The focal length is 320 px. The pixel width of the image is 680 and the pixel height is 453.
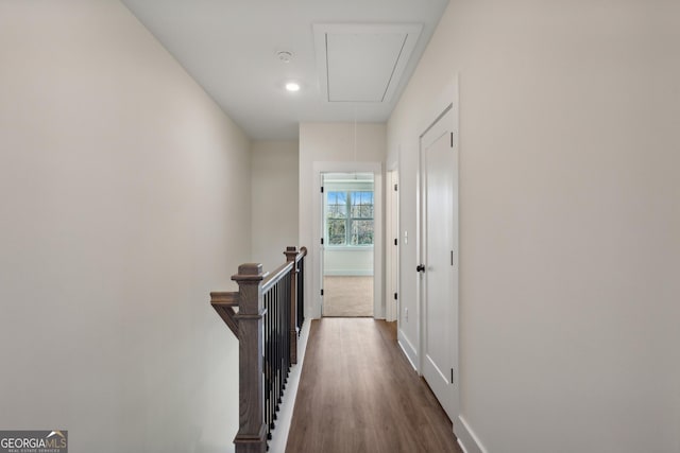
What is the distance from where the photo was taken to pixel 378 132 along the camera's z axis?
4453 millimetres

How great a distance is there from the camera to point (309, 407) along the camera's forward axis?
2199mm

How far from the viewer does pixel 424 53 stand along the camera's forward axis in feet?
8.41

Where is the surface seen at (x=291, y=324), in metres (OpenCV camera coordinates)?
(-0.43, 0.88, 2.89)

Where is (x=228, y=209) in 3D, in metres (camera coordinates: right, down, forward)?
(-1.52, -0.23, 4.39)

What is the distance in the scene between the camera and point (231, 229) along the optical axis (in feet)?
14.7

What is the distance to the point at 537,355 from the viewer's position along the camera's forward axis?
1.17 meters

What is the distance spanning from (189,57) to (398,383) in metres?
3.22

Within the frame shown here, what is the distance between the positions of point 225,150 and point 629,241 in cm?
421

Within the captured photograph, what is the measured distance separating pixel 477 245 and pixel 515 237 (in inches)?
13.9

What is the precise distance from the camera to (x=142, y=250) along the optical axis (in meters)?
2.32

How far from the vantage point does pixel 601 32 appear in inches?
34.8

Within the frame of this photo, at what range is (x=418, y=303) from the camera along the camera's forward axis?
2799mm

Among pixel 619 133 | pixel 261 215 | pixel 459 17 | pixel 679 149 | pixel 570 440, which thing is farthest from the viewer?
pixel 261 215

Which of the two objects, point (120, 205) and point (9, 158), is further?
point (120, 205)

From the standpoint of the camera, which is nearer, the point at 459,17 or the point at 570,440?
the point at 570,440

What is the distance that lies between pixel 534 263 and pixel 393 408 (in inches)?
61.5

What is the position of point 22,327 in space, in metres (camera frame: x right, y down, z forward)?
(-1.42, 0.45, 1.44)

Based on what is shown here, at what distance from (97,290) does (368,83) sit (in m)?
2.77

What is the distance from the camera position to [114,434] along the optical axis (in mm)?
1986

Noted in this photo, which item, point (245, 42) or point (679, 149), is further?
point (245, 42)

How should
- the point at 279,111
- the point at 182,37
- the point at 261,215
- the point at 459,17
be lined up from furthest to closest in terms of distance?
the point at 261,215
the point at 279,111
the point at 182,37
the point at 459,17

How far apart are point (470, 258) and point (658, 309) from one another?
101cm
